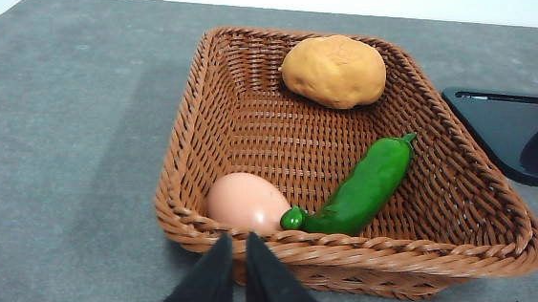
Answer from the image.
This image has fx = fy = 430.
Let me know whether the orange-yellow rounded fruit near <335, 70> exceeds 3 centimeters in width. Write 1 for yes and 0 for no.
1
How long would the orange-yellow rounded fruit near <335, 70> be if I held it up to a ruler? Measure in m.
roughly 0.09 meters
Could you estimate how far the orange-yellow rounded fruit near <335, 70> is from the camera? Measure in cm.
roughly 37 centimeters
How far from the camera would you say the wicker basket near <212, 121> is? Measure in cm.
roughly 32 centimeters
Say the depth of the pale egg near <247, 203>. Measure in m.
roughly 0.24 meters
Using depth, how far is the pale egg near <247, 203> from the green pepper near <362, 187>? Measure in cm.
roughly 8 centimeters
